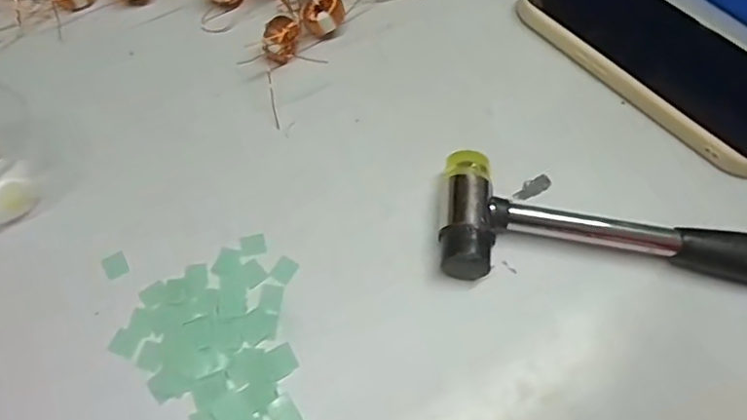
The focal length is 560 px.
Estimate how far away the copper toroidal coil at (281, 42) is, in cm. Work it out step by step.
Opposite edges: (281, 14), (281, 65)
True span: about 3.0 cm
Span in the image = 65 - 14 = 51 px
Distance from the camera = focal length * true span / span in the image = 560 * 3.0 / 51 = 32.9 cm
